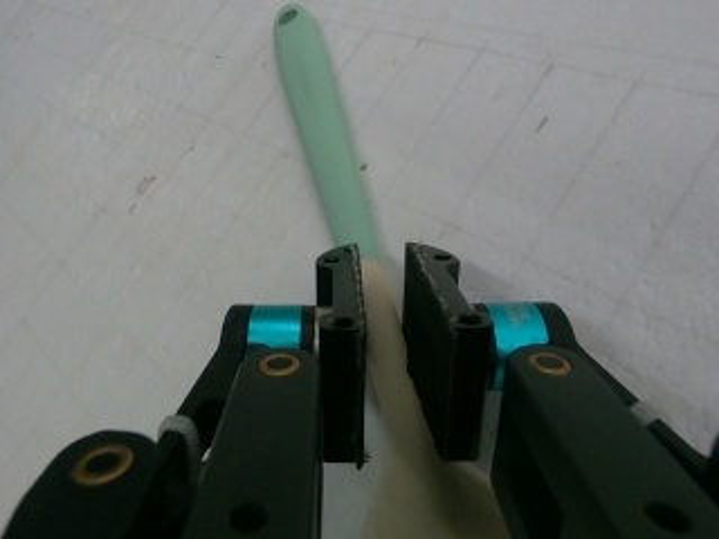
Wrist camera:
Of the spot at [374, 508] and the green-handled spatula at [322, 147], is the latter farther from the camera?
Yes
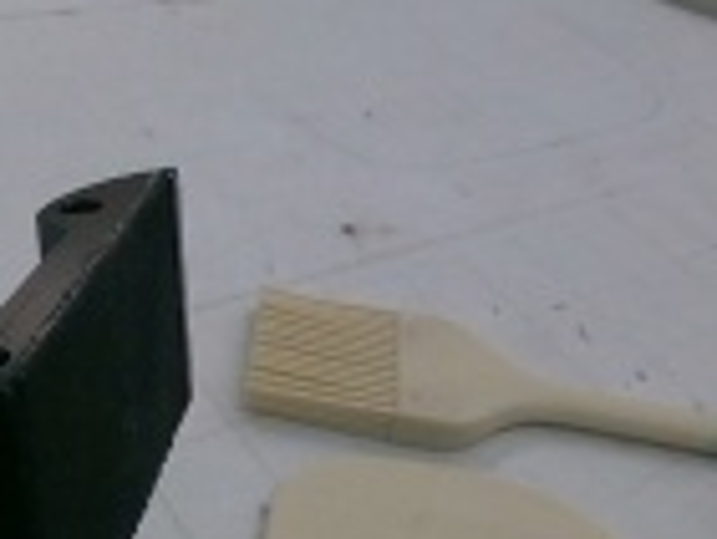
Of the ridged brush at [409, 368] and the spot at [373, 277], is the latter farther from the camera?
Yes
